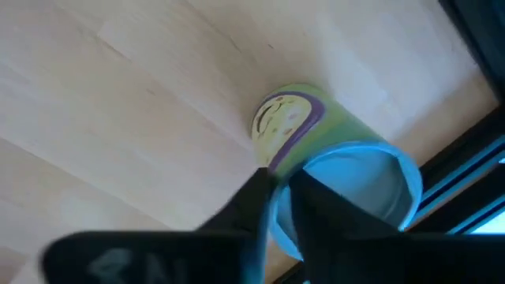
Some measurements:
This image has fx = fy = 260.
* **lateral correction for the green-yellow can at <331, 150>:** Right.
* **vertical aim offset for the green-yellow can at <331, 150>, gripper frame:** 1.7 cm up.
